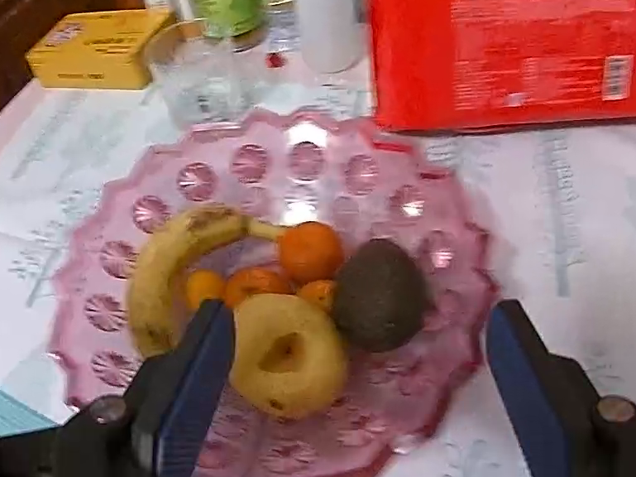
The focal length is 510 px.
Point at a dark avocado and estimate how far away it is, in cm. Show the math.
Pixel: (380, 294)
Endpoints: (342, 336), (416, 261)
Apparent size = √((416 - 342)² + (336 - 261)²) = 105 px
Actual size ≈ 5.9 cm
Distance = focal length × actual size / apparent size = 510 × 5.9 / 105 = 28.7 cm
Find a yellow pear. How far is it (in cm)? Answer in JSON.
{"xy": [289, 356], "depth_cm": 25.7}
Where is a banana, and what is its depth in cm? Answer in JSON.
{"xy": [169, 269], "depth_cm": 30.8}
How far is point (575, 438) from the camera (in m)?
0.067
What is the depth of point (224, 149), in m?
0.379
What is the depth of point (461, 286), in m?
0.286
